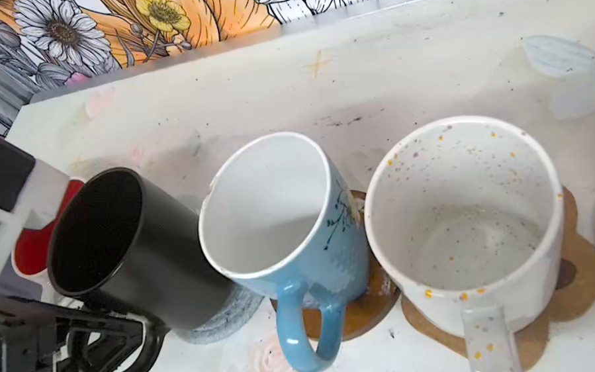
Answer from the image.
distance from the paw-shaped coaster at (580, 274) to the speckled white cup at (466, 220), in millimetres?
71 millimeters

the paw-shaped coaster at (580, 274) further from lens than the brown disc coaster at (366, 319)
No

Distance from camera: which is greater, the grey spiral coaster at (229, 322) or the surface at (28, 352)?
The grey spiral coaster at (229, 322)

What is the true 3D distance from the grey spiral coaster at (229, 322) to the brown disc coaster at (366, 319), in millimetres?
115 millimeters

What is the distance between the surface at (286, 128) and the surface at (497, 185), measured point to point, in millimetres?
226 millimeters

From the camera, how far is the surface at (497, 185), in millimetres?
253 millimeters

